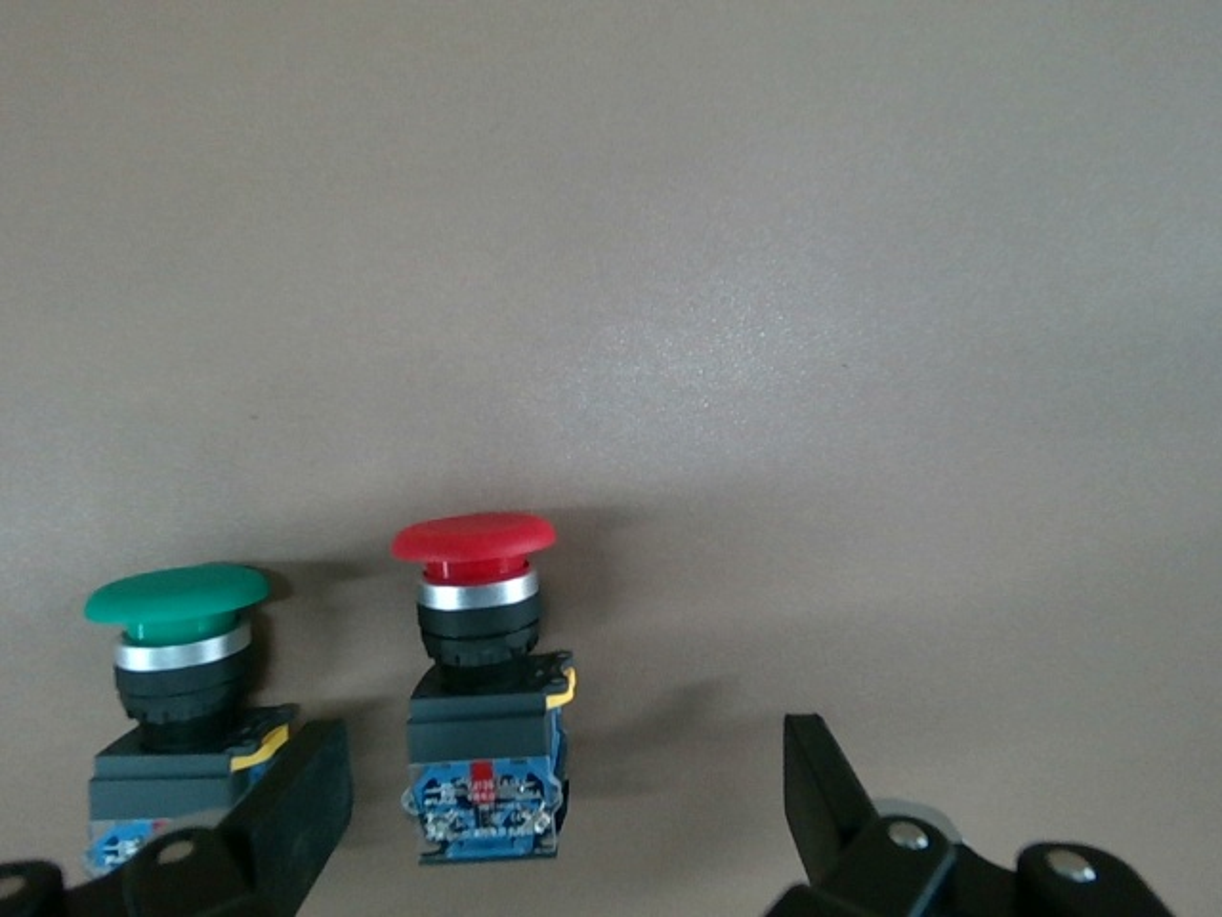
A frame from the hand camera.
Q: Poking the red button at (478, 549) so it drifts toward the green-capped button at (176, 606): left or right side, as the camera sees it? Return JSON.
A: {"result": "right"}
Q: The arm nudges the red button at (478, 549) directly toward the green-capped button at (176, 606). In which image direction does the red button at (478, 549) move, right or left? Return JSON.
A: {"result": "left"}
